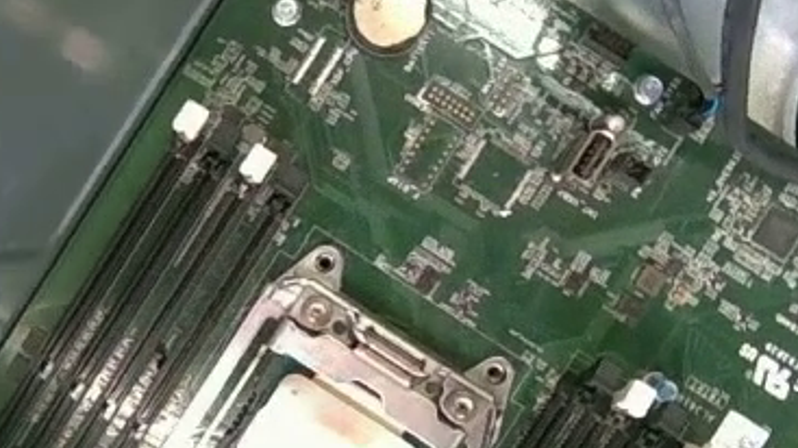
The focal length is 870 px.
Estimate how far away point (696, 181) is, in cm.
23.5
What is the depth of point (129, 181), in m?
0.238
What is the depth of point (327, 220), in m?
0.237
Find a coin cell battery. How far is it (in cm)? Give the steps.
Location: (390, 11)
Opposite edges: (351, 11), (427, 11)
Apparent size = 427 - 351 = 76 px
Physical size ≈ 2.0 cm
Distance from the camera = focal length * physical size / apparent size = 870 * 2.0 / 76 = 22.9 cm
